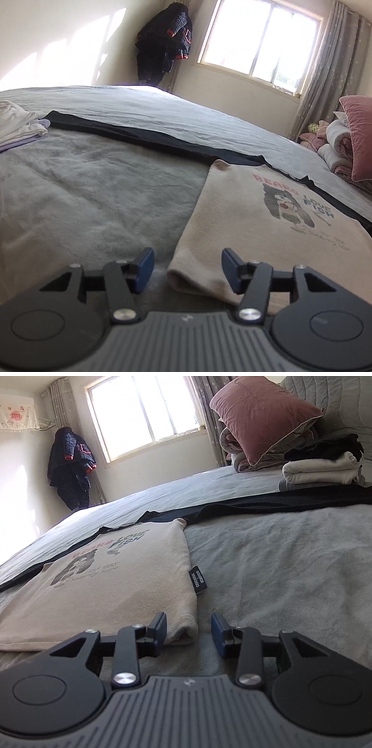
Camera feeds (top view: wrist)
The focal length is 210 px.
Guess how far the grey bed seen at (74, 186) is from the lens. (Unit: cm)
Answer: Approximately 21.7 cm
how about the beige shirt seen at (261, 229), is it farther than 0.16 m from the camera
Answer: Yes
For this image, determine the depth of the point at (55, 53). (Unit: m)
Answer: Approximately 1.237 m
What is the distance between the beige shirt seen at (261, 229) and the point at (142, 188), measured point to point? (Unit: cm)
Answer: Approximately 15.3 cm
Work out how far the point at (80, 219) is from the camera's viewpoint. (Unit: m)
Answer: Approximately 0.176 m
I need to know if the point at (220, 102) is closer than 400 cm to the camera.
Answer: Yes
